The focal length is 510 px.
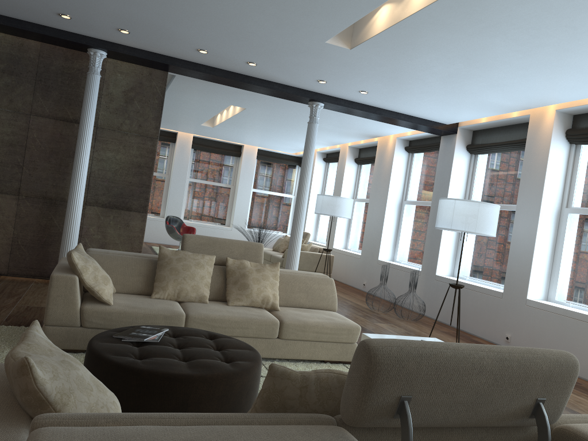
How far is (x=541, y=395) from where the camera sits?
5.26 ft

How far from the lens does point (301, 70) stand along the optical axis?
614cm

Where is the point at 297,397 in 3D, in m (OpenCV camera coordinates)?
(0.01, 0.52, 1.51)

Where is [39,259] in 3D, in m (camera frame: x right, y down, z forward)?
(-3.19, 0.49, 6.37)

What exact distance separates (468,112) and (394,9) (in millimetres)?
2960

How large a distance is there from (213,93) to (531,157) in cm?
478

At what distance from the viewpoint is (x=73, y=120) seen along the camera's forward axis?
6412 millimetres

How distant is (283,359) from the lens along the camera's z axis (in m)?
4.38

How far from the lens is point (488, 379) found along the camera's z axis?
4.96ft

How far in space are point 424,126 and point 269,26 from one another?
3.64 metres

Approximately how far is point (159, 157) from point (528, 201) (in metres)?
9.94

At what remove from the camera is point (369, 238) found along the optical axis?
395 inches

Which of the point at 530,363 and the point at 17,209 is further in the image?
the point at 17,209

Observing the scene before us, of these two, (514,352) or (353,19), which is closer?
(514,352)

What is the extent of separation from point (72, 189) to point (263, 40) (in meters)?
2.96

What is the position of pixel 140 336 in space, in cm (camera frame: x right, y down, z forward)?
(-94, 71, 312)

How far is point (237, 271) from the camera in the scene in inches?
183

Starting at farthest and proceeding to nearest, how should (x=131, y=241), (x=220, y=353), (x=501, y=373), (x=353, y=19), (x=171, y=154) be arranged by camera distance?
1. (x=171, y=154)
2. (x=131, y=241)
3. (x=353, y=19)
4. (x=220, y=353)
5. (x=501, y=373)

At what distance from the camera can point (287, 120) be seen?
945cm

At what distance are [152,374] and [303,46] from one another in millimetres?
3778

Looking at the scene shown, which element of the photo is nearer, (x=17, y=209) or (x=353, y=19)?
(x=353, y=19)

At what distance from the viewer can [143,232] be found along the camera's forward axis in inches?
267

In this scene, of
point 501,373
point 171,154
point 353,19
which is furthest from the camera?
point 171,154
